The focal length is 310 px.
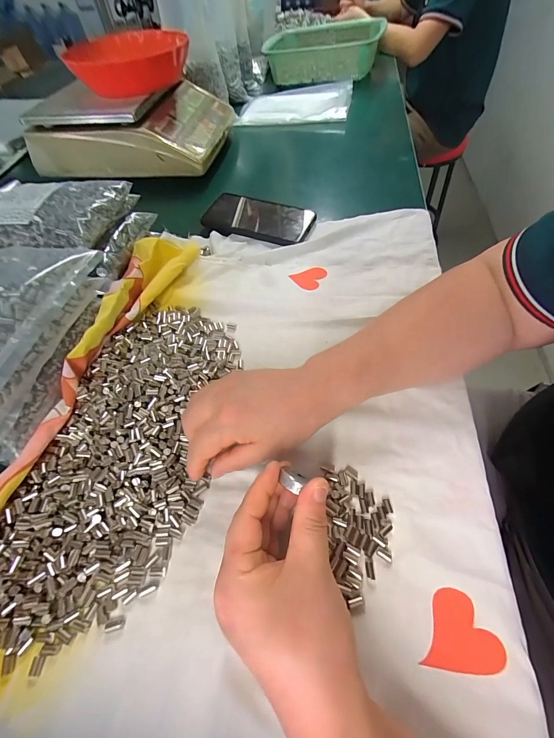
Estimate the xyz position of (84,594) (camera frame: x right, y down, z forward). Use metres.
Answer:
(-0.136, 0.159, 0.221)

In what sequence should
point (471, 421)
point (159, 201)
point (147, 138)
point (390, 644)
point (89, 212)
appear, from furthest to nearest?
point (159, 201)
point (147, 138)
point (89, 212)
point (471, 421)
point (390, 644)

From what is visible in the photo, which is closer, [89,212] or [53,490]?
[53,490]

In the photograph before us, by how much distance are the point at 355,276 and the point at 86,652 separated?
0.418 m

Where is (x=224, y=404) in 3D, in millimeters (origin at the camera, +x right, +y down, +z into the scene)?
(-37, 25, 220)

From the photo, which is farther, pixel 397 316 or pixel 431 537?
pixel 397 316

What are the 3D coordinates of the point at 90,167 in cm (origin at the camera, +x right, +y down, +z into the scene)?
(-32.7, -35.4, 54.9)

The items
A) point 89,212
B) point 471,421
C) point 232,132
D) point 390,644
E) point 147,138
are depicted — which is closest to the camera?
point 390,644

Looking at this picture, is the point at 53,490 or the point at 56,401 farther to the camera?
the point at 56,401

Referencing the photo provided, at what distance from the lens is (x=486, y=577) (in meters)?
0.210

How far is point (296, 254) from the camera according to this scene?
1.388ft

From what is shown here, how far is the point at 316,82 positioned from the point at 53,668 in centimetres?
110.1

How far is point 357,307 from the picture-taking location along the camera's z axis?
35.9 centimetres

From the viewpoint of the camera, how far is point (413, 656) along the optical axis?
0.631 ft

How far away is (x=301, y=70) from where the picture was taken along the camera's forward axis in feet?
2.601

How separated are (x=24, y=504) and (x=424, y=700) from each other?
0.300 metres

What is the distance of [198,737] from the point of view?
17.7 centimetres

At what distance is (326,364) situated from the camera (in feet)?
0.840

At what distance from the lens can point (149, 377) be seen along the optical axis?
0.996 ft

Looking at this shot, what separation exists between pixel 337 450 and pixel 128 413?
0.187 meters

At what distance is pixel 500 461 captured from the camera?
35.6cm

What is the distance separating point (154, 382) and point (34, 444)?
10.4 centimetres

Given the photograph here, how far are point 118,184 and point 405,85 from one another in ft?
3.819
